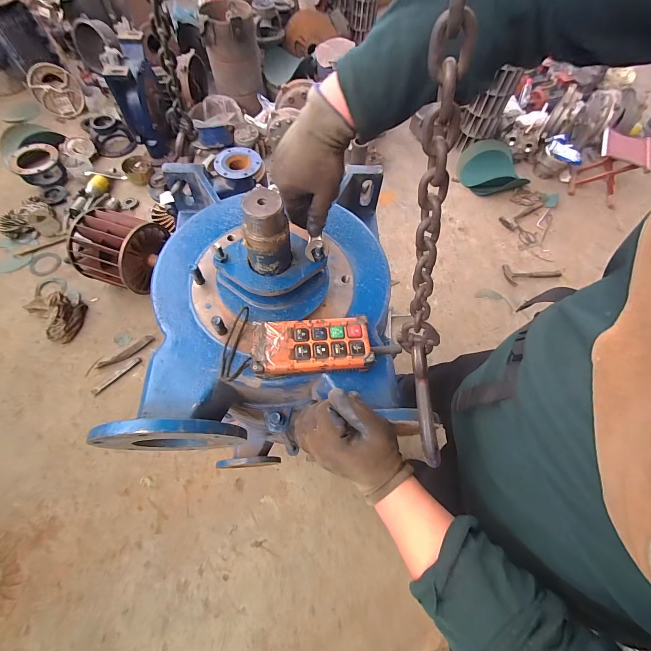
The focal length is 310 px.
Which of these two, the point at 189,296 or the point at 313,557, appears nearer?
the point at 189,296

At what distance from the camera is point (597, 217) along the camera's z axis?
6.149 ft

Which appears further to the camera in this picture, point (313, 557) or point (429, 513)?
point (313, 557)

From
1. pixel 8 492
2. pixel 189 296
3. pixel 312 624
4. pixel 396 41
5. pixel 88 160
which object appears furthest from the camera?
pixel 88 160

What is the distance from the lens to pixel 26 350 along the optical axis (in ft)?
4.693

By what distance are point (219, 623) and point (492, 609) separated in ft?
3.878

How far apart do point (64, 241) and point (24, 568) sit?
57.21 inches

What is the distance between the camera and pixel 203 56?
2108mm

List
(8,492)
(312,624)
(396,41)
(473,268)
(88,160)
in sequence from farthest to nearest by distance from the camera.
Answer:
(88,160) > (473,268) > (8,492) > (312,624) > (396,41)

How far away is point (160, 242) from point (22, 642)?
1.509 metres

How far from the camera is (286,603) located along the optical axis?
1.060 meters

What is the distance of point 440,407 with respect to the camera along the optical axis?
2.469 feet

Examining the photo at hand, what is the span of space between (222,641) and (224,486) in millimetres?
456

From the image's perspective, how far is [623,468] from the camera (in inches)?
8.01

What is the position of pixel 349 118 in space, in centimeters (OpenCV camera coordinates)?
(2.7, -23.4, 35.2)

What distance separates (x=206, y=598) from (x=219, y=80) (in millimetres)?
2542

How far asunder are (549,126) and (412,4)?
224.7cm

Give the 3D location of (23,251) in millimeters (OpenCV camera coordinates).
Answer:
(-1586, -386, 1640)

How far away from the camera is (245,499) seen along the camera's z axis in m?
1.190

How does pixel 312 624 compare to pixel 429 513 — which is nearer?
pixel 429 513

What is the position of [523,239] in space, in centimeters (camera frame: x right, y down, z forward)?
(113.9, -49.5, 179.8)

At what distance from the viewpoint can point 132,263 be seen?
4.565 ft

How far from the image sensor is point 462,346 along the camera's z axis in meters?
1.472
